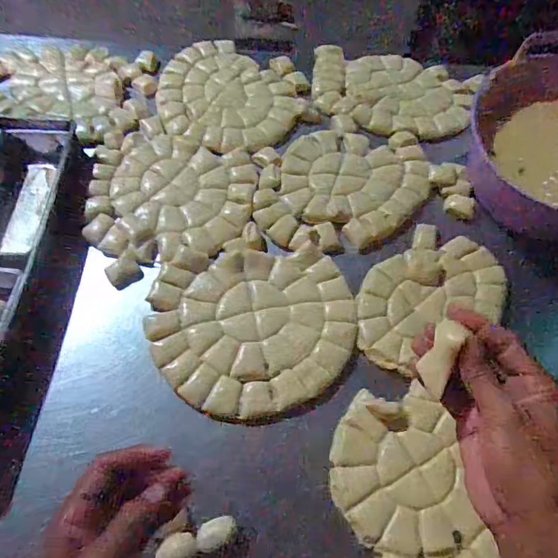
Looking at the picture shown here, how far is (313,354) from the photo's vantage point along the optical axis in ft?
1.80

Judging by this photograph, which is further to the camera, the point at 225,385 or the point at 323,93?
the point at 323,93

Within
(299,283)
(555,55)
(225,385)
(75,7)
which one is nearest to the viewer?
(225,385)

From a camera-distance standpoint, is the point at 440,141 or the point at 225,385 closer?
the point at 225,385

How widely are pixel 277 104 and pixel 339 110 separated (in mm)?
98

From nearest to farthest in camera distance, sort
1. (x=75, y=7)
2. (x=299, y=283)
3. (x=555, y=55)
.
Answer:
(x=299, y=283)
(x=555, y=55)
(x=75, y=7)

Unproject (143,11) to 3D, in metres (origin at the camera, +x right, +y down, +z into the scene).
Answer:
(-0.272, -0.537, 0.929)

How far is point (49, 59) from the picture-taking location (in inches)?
29.58

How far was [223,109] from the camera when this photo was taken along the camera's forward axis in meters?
0.71

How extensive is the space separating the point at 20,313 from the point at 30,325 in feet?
0.06

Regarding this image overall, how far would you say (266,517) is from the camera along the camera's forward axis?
0.46m

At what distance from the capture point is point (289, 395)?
52.4 centimetres

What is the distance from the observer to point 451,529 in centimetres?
46.6

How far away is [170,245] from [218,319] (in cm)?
12.1

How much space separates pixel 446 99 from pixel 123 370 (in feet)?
2.07

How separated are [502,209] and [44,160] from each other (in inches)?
25.33

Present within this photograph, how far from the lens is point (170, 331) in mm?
552

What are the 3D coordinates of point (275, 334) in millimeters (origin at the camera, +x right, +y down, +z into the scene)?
(-4, 67, 556)

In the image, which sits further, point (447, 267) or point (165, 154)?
point (165, 154)

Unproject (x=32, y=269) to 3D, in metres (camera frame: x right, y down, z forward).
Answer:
(-0.287, -0.011, 0.536)

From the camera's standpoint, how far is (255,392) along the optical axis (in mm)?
526

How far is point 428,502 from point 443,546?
1.58 inches

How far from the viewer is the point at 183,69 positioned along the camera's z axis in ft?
2.45
